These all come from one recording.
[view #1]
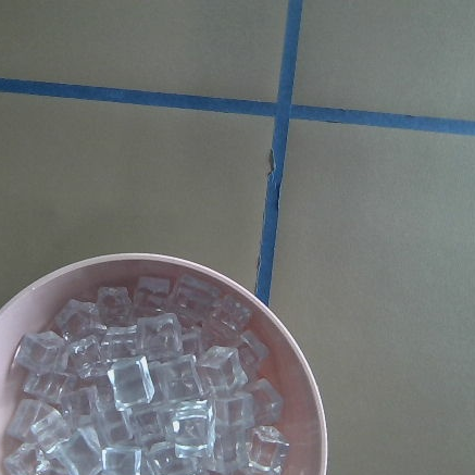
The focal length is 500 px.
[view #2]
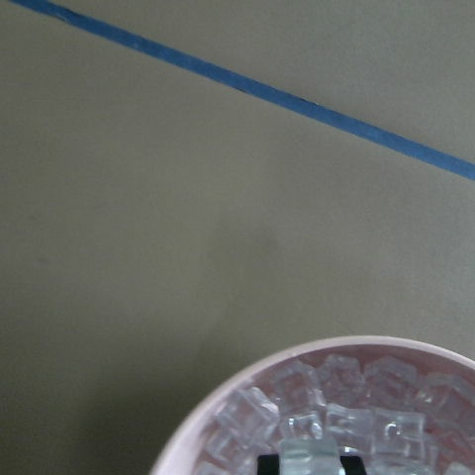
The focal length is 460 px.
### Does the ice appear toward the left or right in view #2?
Right.

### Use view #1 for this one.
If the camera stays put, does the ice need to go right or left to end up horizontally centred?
Right.

